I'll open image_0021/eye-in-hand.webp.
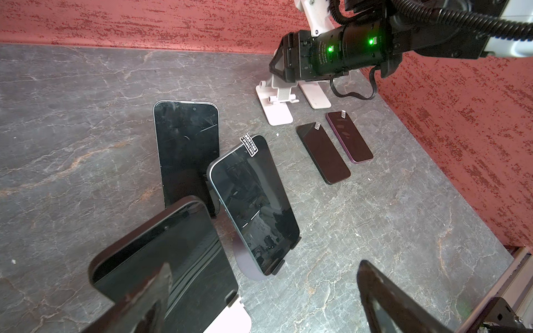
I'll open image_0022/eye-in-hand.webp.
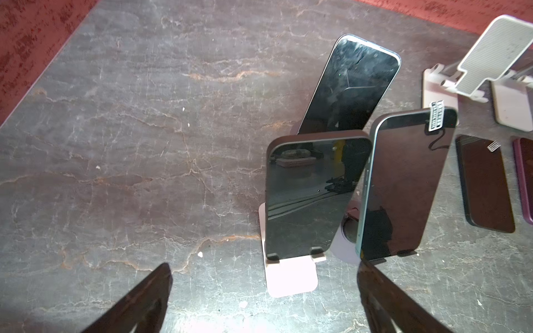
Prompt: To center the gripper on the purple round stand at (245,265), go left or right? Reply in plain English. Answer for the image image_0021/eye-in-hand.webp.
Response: Relative to my fingers, the purple round stand at (245,265) is on my left.

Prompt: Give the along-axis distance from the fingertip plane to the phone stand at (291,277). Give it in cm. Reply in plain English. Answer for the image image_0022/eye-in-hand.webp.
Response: For the fingertips to be even with the phone stand at (291,277), the arm must advance 9.5 cm.

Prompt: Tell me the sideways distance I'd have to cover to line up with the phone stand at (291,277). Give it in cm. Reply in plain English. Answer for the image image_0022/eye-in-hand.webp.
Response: To line the gripper up with the phone stand at (291,277), it needs to move 3.6 cm to the right.

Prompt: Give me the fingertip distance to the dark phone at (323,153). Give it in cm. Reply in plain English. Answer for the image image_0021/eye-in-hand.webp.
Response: Straight-line range from the fingertips to the dark phone at (323,153): 36.7 cm.

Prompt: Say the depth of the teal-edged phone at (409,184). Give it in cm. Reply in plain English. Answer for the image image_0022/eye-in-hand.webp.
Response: Along the camera's viewing axis, the teal-edged phone at (409,184) is 17.0 cm out.

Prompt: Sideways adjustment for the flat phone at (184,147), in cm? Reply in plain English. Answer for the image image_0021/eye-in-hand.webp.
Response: The lateral offset of the flat phone at (184,147) from the gripper fingertips is 9.3 cm to the left.

